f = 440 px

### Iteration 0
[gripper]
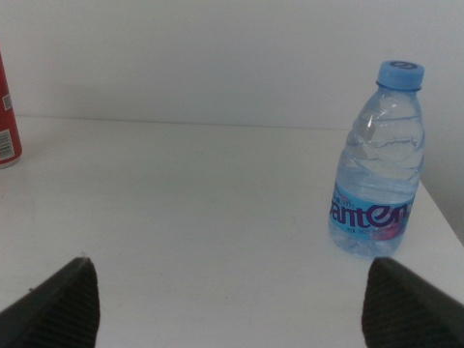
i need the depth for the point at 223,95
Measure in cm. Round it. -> 62
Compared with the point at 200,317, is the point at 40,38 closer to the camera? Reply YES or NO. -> NO
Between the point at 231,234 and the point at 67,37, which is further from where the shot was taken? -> point at 67,37

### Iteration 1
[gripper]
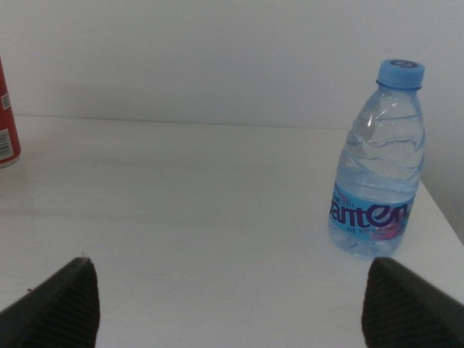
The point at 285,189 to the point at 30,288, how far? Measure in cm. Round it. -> 27
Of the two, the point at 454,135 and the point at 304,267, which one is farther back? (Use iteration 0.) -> point at 454,135

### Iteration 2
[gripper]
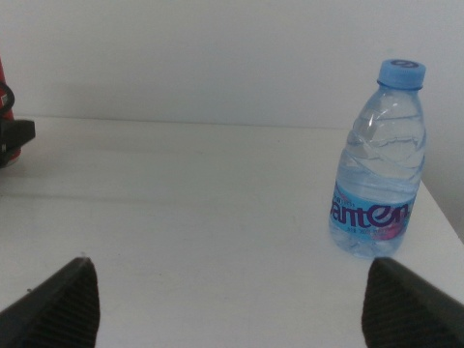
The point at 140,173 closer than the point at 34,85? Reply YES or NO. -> YES
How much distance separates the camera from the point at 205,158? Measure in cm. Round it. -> 54
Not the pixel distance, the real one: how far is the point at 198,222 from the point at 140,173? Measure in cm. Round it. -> 12

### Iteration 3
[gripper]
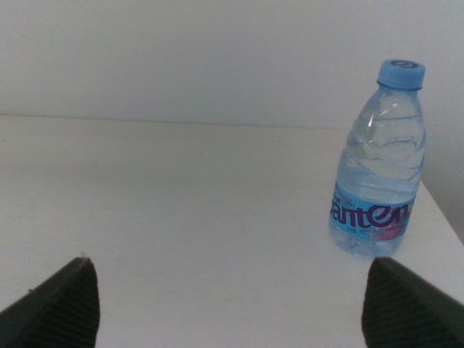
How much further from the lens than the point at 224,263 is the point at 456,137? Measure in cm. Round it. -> 29
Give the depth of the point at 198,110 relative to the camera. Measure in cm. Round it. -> 63

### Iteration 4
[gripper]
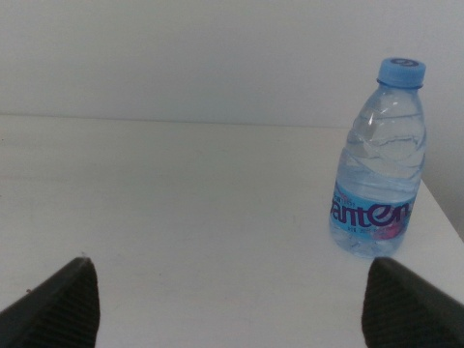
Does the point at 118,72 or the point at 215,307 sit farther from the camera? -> point at 118,72
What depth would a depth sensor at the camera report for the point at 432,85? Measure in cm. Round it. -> 62
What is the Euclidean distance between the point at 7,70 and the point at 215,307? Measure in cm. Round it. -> 48

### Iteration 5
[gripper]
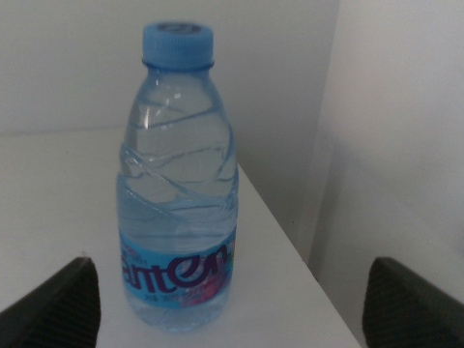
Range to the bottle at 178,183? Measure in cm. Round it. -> 21
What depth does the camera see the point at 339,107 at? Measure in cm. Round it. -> 53
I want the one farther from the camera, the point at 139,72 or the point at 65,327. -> point at 139,72
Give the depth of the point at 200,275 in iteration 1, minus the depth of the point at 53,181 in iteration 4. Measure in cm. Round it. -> -12
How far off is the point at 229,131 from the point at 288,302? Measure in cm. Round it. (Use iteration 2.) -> 33
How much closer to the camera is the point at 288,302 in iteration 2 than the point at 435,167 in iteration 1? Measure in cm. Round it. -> 35
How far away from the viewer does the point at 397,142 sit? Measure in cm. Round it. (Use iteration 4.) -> 35
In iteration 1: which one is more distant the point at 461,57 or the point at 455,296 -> point at 461,57
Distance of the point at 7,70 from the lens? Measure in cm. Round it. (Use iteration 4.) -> 60
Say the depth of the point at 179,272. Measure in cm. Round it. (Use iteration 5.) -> 22
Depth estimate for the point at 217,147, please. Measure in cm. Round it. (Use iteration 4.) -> 57
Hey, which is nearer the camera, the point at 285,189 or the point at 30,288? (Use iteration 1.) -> point at 30,288
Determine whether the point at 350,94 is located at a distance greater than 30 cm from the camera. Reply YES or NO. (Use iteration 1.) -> YES
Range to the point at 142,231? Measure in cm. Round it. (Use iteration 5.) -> 22
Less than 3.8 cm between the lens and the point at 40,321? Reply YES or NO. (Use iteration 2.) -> NO
